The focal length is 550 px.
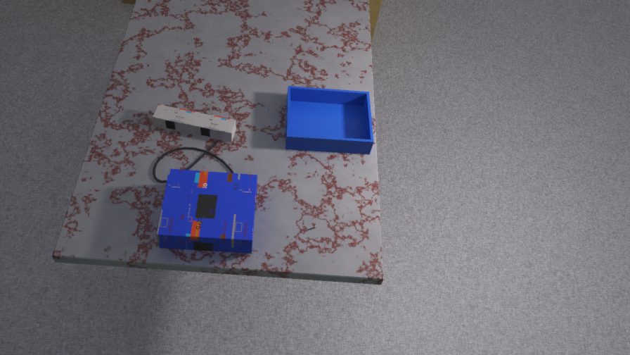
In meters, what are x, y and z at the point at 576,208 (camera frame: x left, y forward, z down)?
(-0.998, 2.099, 0.117)

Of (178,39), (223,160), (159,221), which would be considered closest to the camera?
(159,221)

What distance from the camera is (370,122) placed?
134.7 cm

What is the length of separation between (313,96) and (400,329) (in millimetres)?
815

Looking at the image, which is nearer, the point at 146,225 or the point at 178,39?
the point at 146,225

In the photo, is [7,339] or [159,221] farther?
[7,339]

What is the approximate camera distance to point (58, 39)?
90.12 inches

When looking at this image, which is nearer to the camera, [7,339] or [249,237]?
[249,237]

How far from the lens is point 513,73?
2493 mm

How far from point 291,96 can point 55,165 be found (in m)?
1.019

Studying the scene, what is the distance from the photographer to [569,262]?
195.8 cm

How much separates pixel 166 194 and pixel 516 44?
204.6 cm

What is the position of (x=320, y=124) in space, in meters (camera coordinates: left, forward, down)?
(-0.013, 1.388, -0.134)

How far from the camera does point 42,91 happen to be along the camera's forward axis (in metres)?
2.123

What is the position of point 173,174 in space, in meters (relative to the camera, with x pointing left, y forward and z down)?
(0.306, 1.186, -0.007)

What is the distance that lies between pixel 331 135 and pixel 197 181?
366 mm

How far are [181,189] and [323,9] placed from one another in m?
0.778

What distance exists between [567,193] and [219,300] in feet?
4.531

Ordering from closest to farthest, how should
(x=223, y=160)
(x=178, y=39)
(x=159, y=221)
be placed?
(x=159, y=221)
(x=223, y=160)
(x=178, y=39)

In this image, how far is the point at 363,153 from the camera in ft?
4.436

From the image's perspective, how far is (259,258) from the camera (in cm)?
116.2

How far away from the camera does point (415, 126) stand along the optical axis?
224.2 cm

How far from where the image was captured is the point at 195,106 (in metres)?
1.378
